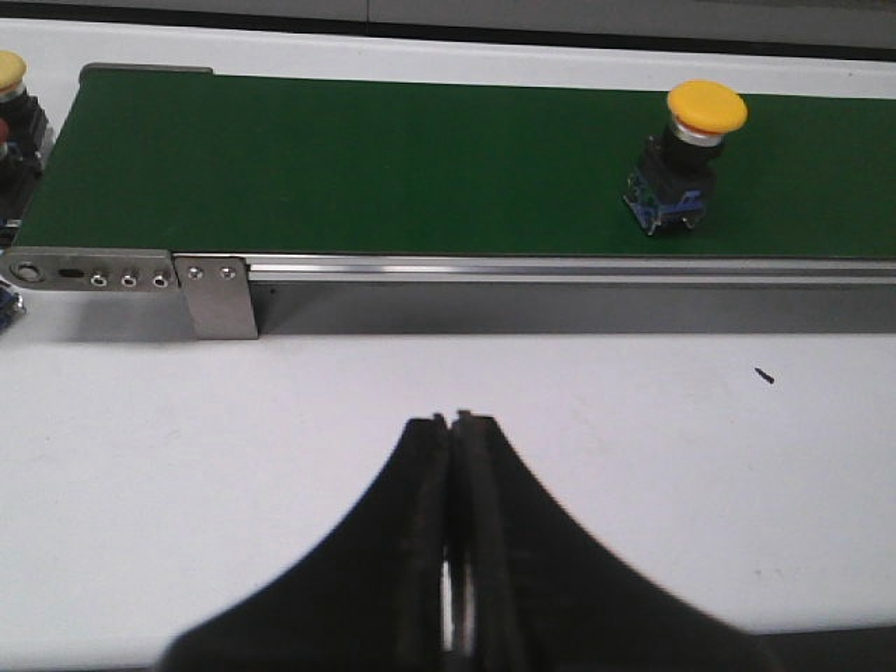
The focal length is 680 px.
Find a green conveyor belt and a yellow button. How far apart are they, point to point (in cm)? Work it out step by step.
Green conveyor belt: pixel (178, 161), depth ~ 37.9 cm
Yellow button: pixel (704, 105), depth ~ 34.3 cm
Gap in the image plane ~ 27.6 cm
Depth gap = 37.9 - 34.3 = 3.6 cm
Total distance = sqrt(gap in the image plane**2 + depth gap**2) = sqrt(27.6**2 + 3.6**2) = 27.8 cm
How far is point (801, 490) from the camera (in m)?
0.366
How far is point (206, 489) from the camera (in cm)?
33.7
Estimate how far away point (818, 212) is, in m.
0.401
